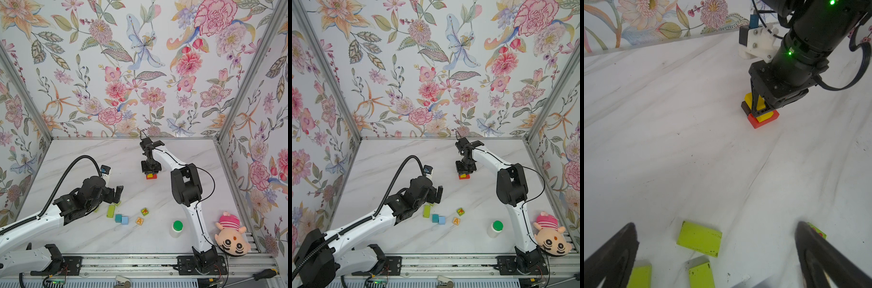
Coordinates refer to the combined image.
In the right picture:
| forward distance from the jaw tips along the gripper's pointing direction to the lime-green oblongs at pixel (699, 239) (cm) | 8.5 |
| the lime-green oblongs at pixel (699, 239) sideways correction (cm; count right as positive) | -2.3 |
